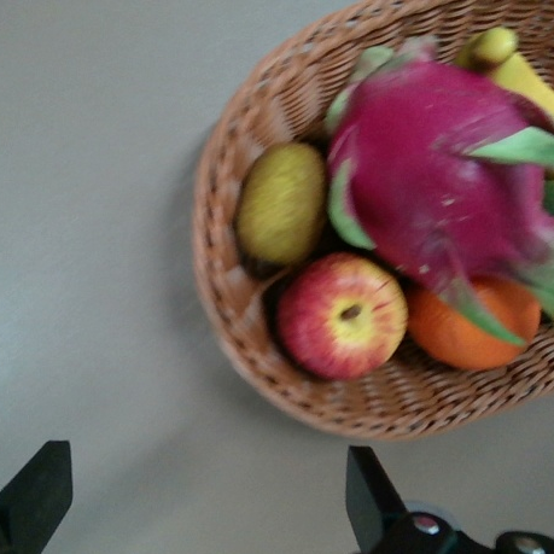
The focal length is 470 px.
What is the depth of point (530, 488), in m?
0.366
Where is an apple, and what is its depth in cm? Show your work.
Pixel: (340, 313)
Edge pixels: (297, 362), (387, 273)
Apparent span = sqrt((387 - 297)^2 + (362 - 273)^2) = 127 px
Physical span: about 6.9 cm
Depth = focal length * physical span / apparent span = 470 * 6.9 / 127 = 25.5 cm
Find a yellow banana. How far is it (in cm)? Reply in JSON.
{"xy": [489, 53], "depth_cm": 22.2}
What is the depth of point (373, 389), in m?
0.292
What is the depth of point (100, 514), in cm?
32.7
